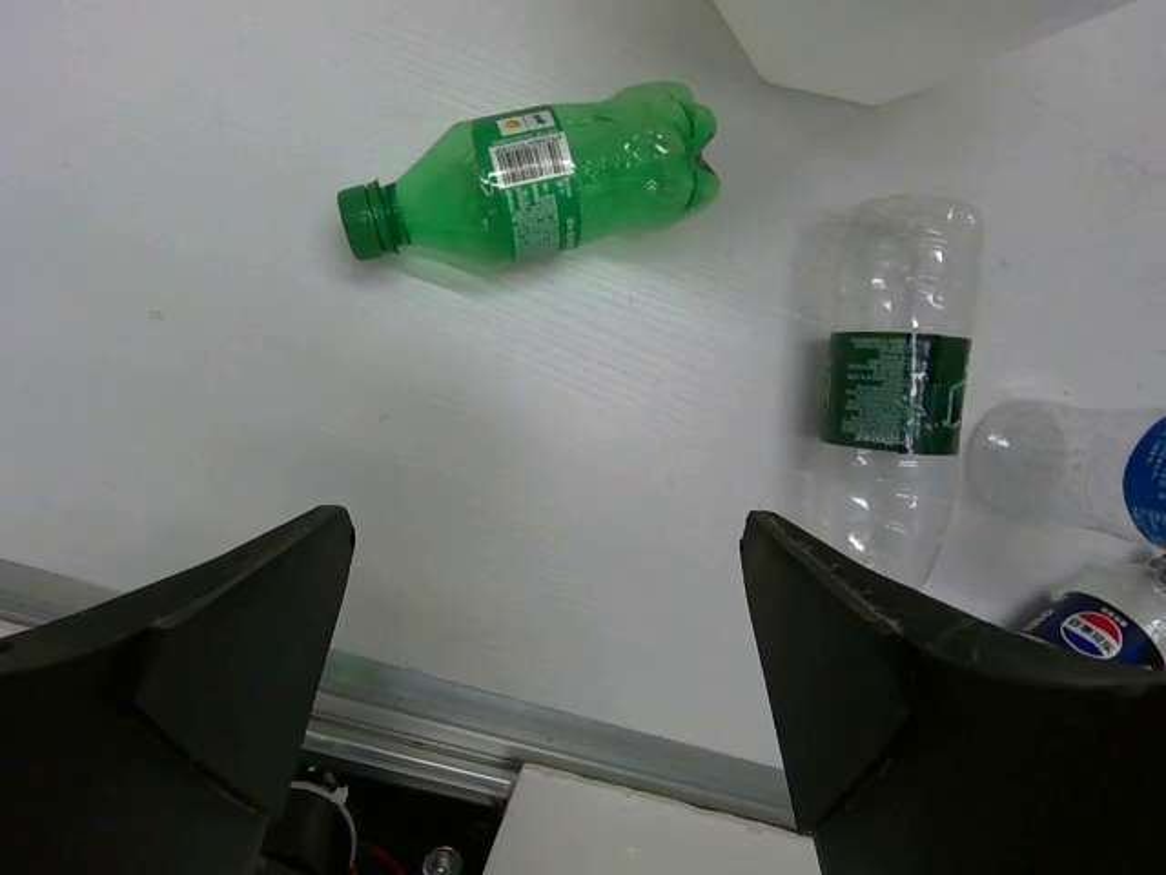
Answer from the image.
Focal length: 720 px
If a loop walks image rows from top to bottom, which of the green cap @ [370, 210] or the green label @ [897, 387] does it hit first?
a: the green label b: the green cap
Answer: b
Is it true or false that the blue label @ [1083, 624] lies on the side of the green label @ [897, 387] opposite the left?
a: true b: false
Answer: a
If the camera image is displayed rotated a half-turn, which side, left or right, would the blue label @ [1083, 624] be on relative to the green cap @ [370, 210]?
a: right b: left
Answer: b
Which direction, left or right from the camera's perspective, does the green label @ [897, 387] travel if someone pushes it directly toward the green-labelled bottle @ [540, 181]?
a: left b: right
Answer: a
On which side should I place a label so it stays clear of the green cap @ [370, 210], right or left?
a: left b: right
Answer: b
Working up from the photo's lower edge, would the blue label @ [1083, 624] be met later than the green-labelled bottle @ [540, 181]?
a: no b: yes
Answer: a
